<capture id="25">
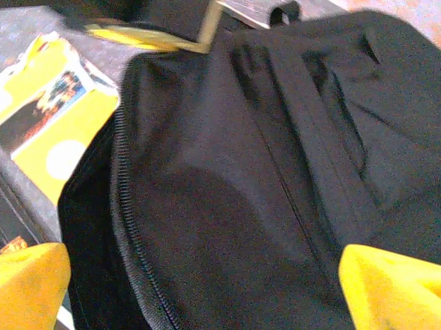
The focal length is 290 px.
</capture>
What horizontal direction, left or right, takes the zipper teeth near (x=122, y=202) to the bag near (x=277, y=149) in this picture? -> right
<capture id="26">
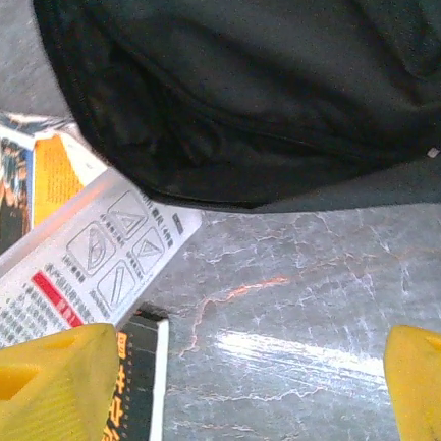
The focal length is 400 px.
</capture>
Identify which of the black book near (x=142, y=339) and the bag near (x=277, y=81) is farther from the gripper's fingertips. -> the black book
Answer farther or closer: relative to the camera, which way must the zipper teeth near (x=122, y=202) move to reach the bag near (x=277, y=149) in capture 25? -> farther
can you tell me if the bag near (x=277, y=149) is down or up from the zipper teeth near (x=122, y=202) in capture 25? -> up
